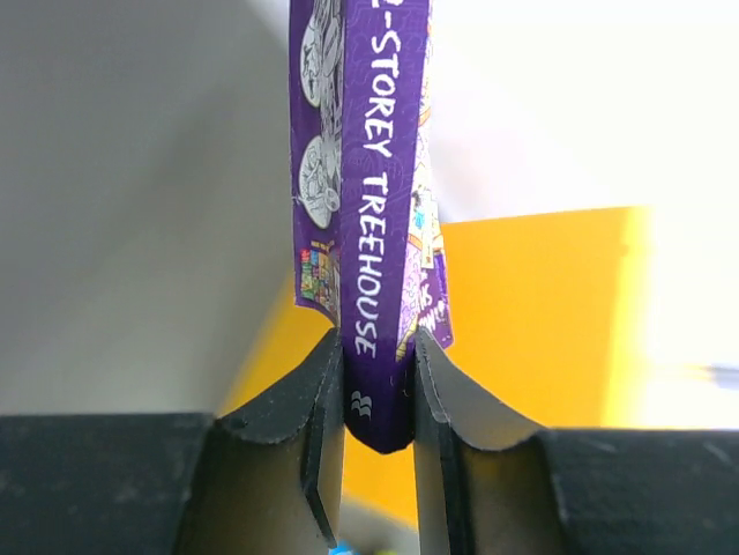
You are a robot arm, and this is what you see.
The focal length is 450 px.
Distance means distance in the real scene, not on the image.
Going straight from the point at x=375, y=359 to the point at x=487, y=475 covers 7.2 centimeters.
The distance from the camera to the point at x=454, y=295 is 34.7 centimeters.
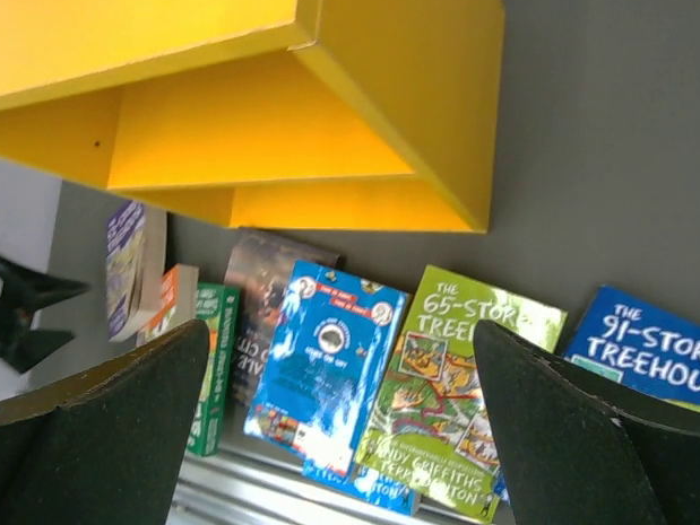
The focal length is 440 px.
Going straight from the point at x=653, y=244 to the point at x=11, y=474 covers 44.7 centimeters.
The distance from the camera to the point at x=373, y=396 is 43.2 centimeters.
